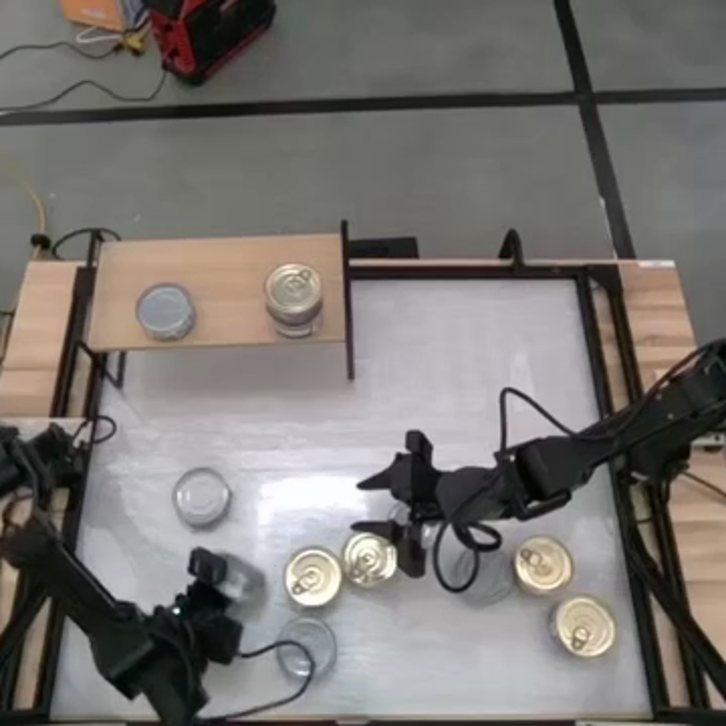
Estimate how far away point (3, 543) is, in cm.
64.0
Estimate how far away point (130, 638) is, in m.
0.712
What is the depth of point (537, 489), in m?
0.735
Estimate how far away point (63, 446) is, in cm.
92.7
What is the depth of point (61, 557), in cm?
65.8
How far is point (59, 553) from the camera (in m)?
0.656
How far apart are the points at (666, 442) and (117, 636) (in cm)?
73.1
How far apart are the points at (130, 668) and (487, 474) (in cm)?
45.2
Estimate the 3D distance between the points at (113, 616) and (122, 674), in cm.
7.2
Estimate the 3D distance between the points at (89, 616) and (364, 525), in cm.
33.7
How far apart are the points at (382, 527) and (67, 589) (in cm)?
36.7
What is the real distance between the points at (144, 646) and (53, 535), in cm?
17.6
